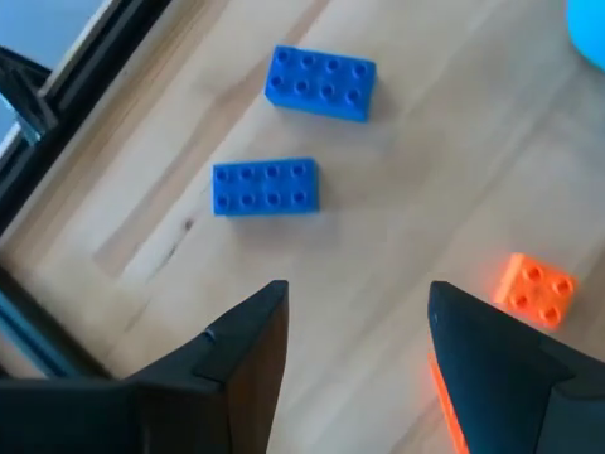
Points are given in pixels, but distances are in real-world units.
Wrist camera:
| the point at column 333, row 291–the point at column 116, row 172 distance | 17 centimetres. |
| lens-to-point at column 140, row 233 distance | 29 centimetres. |
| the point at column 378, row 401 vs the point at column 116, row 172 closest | The point at column 378, row 401. |
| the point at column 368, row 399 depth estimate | 25 centimetres. |
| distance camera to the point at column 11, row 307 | 29 centimetres. |
